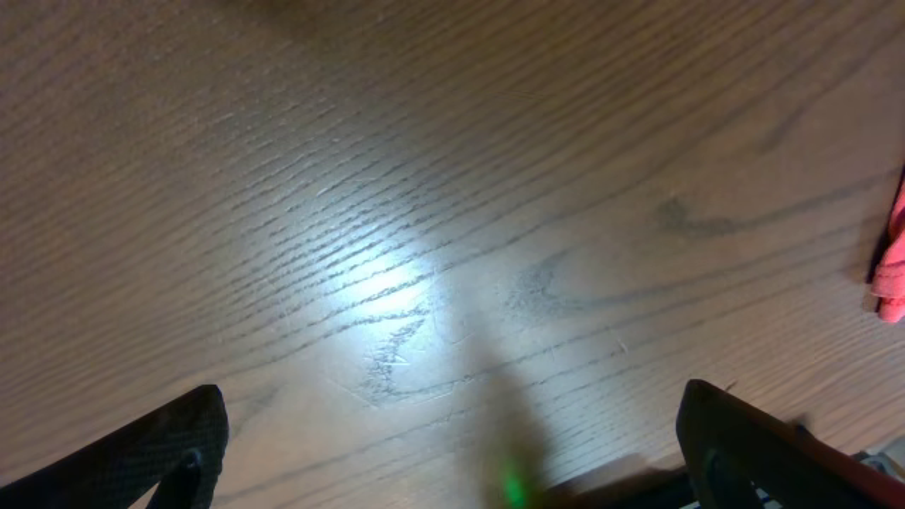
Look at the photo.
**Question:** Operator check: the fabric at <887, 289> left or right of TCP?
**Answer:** Right

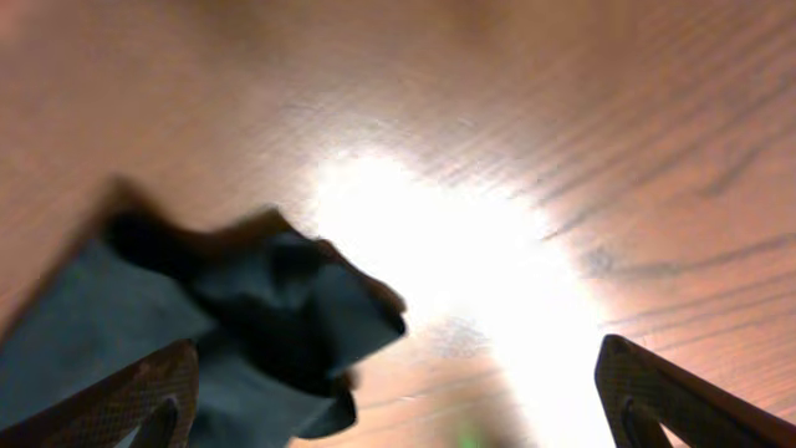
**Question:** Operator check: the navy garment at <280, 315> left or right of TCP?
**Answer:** Left

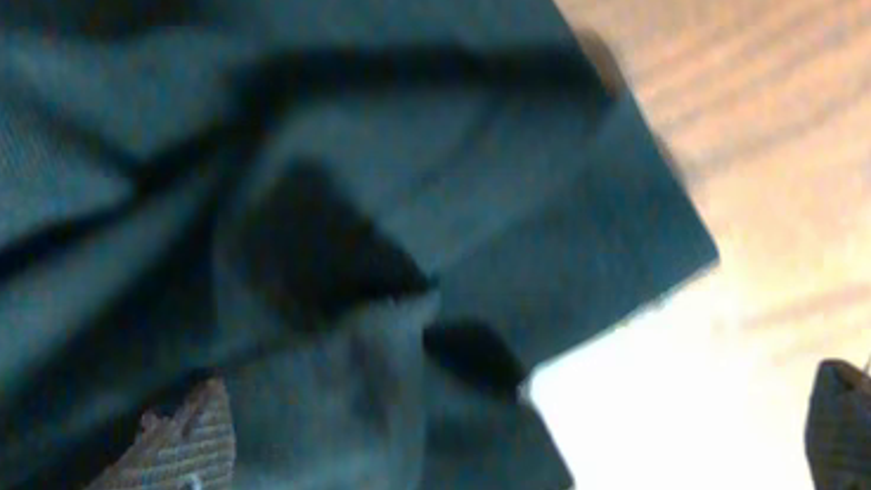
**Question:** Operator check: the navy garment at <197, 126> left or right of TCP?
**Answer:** Left

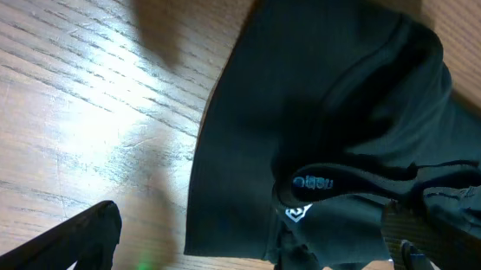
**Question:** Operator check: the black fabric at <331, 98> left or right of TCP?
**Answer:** Right

